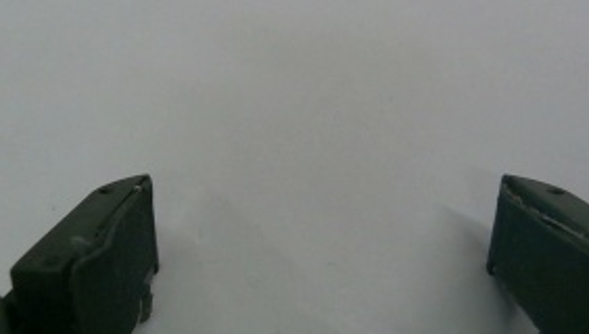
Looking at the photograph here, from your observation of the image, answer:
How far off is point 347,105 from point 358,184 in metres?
0.025

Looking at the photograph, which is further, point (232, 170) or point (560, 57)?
point (560, 57)

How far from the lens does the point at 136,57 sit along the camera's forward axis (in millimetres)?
137

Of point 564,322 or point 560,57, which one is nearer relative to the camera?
point 564,322

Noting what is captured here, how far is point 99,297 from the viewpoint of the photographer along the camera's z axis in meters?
0.064

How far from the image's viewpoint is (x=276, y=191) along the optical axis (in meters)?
0.116

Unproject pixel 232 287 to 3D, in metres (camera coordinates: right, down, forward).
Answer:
(-0.014, 0.027, 0.103)

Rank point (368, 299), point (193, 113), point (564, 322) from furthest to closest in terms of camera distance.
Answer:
1. point (193, 113)
2. point (368, 299)
3. point (564, 322)

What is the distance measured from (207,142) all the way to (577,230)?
0.086 metres

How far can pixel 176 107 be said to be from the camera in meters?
0.128

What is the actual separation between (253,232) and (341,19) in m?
0.078

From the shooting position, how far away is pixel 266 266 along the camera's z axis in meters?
0.106

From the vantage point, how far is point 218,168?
0.389 ft

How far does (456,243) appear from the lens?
110 mm

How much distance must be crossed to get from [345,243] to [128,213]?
5.3 centimetres

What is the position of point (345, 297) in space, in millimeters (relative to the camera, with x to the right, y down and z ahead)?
(12, 30, 103)

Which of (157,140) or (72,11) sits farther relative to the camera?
(72,11)

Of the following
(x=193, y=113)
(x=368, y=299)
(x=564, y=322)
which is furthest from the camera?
(x=193, y=113)

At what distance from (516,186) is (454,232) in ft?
0.092

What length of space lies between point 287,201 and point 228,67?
4.7cm

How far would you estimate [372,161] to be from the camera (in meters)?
0.121

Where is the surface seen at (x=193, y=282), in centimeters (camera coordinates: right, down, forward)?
(-2.3, 2.7, 10.3)

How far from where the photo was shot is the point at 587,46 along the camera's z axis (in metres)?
0.145
